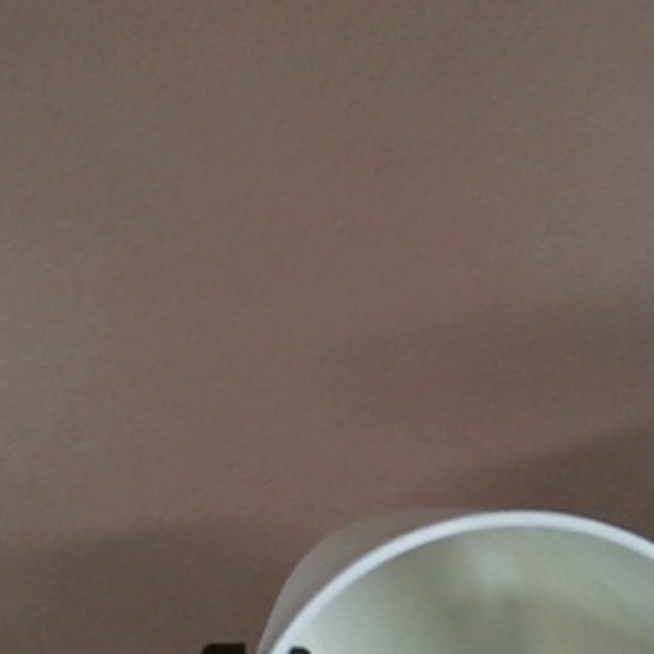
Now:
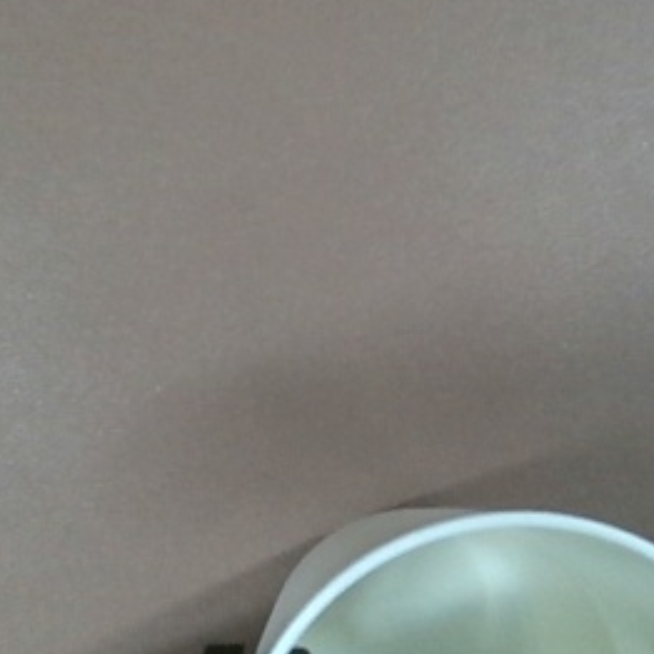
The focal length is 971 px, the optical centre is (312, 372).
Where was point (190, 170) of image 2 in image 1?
out of view
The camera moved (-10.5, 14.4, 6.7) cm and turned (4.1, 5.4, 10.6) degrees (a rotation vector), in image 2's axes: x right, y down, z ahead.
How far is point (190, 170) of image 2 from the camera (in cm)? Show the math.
Same point in image 1: out of view, so can't triangulate
Depth ≈ 20.8 cm
